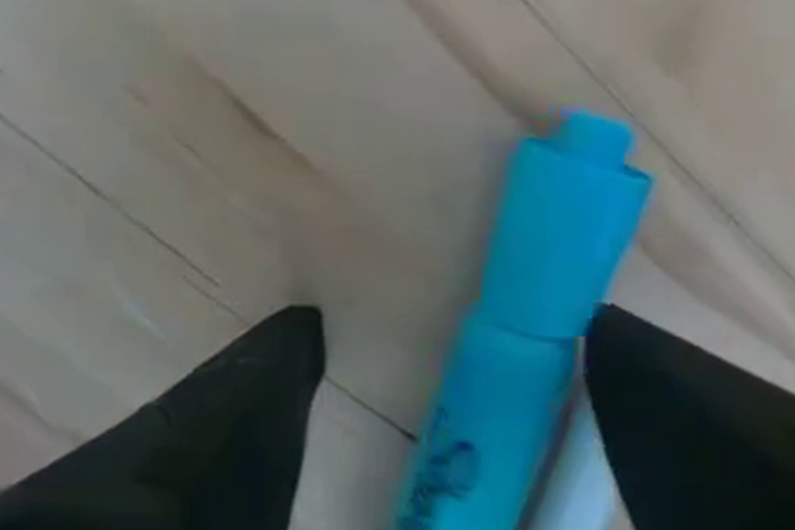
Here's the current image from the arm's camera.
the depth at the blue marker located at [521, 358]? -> 0.099 m
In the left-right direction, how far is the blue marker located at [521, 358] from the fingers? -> right 0.009 m
